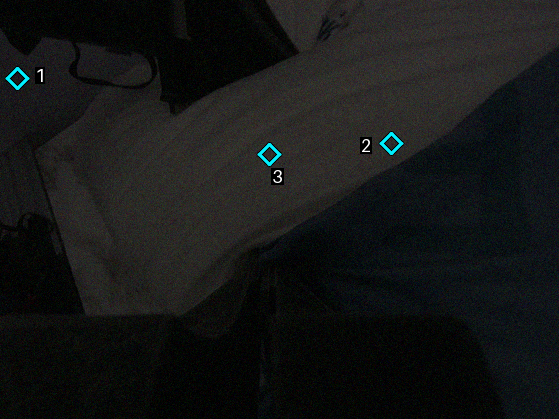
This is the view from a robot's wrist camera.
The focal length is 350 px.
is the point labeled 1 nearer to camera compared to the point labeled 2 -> No.
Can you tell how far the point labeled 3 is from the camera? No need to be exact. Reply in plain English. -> The z-distance from the camera to the point labeled 3 is 0.14 m.
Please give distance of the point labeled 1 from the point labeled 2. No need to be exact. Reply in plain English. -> In the real scene, the point labeled 1 and the point labeled 2 are separated by 0.65 m, point to point.
